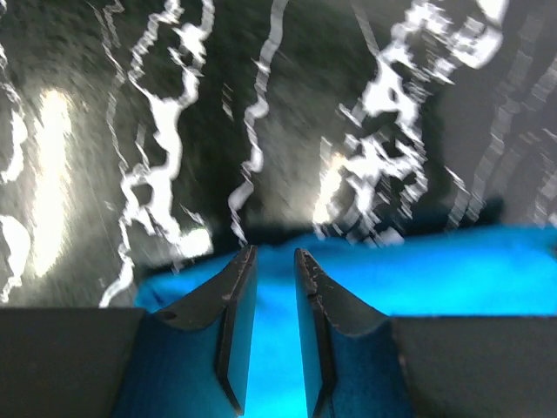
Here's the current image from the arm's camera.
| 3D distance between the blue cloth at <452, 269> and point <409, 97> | 9.6cm |
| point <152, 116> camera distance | 13.4cm |
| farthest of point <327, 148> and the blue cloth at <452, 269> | The blue cloth at <452, 269> |
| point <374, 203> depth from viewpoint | 18.3cm |
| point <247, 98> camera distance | 14.2cm |
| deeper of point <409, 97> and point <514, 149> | Point <514, 149> |
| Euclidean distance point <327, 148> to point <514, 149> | 12.0cm |
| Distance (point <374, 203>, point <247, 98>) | 8.7cm |
